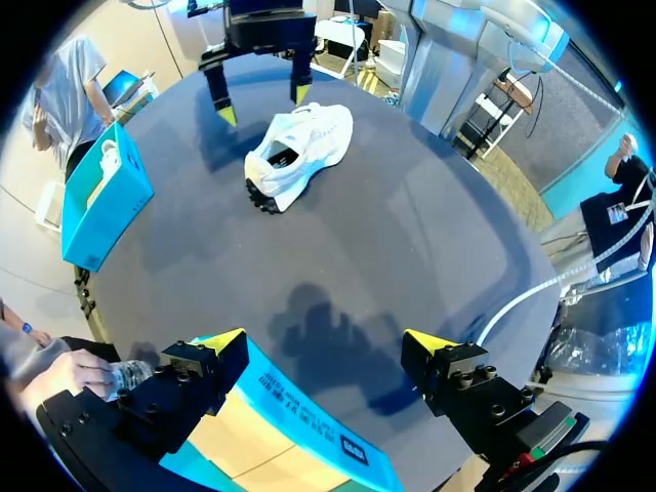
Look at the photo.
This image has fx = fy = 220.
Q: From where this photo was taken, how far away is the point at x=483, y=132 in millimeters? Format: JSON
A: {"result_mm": 1235}
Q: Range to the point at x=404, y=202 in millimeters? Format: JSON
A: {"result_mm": 405}
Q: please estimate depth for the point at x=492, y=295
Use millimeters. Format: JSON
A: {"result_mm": 353}
